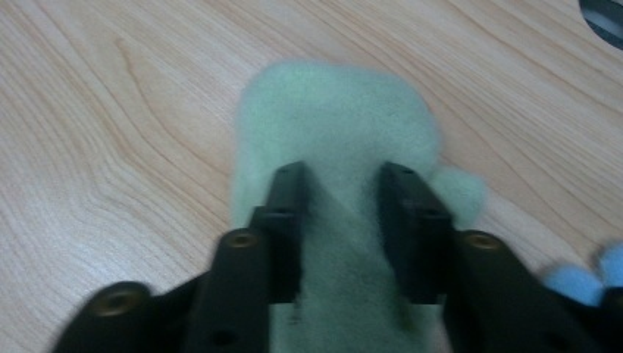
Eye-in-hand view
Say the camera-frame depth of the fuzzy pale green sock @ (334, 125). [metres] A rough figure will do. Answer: about 0.10 metres
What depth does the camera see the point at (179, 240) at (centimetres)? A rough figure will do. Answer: about 11 centimetres
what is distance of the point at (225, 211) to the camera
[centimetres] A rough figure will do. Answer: about 11 centimetres
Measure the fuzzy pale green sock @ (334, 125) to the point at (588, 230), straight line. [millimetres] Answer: about 99 millimetres
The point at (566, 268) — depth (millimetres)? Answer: about 107 millimetres
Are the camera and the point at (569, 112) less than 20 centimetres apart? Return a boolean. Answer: true
